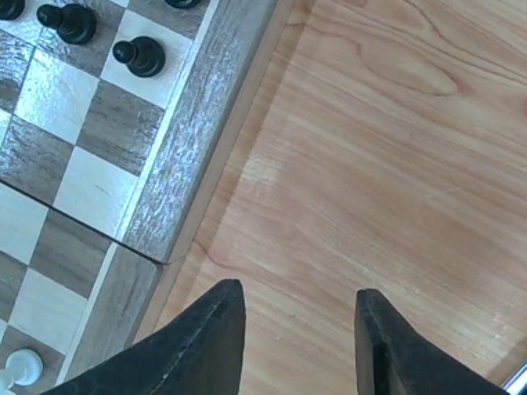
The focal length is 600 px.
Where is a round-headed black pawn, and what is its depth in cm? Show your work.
Position in the image: (141, 51)
Edge pixels: (125, 41), (161, 71)
Size in the image = sqrt((161 - 125)^2 + (71 - 41)^2) = 47 px
Real size ≈ 1.7 cm
Distance from the camera = focal length * real size / size in the image = 600 * 1.7 / 47 = 21.7 cm
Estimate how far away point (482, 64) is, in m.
0.238
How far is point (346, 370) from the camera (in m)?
0.267
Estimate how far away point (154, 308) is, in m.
0.260
